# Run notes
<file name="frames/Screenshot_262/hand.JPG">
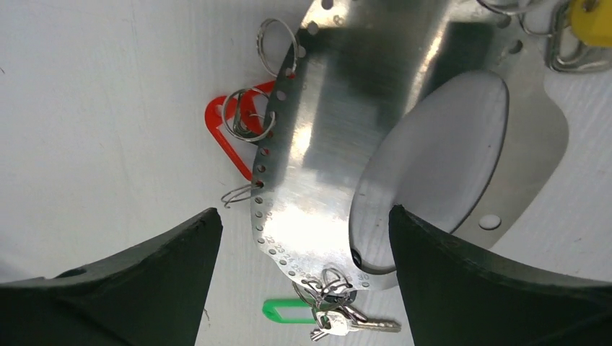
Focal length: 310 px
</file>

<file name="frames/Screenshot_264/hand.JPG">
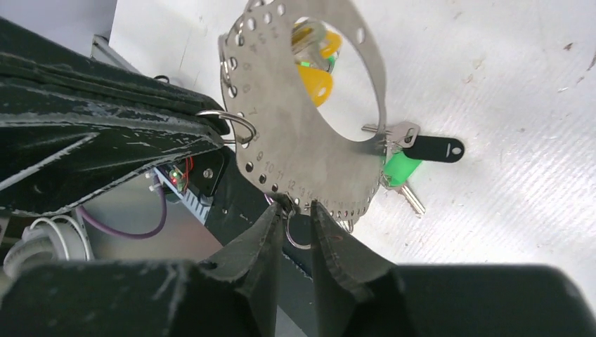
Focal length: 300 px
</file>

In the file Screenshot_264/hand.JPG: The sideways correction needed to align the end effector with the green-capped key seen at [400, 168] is 4 in right.
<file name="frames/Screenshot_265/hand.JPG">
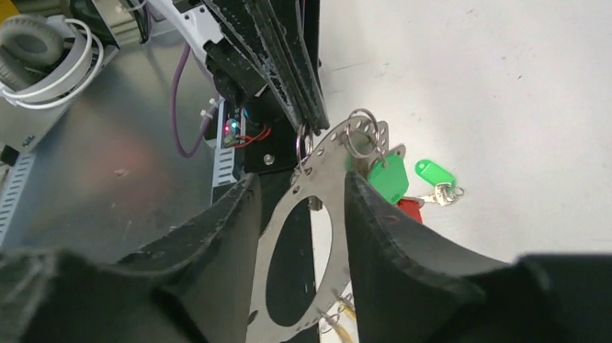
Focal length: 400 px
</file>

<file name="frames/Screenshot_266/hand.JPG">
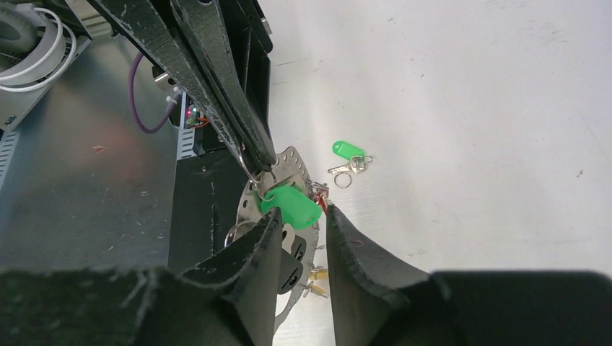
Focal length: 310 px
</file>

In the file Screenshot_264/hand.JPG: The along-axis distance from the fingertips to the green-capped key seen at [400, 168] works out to 4 in.
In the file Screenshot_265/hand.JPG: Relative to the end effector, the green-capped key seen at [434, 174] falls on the right.
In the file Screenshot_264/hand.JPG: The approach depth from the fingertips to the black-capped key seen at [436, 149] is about 4 in.
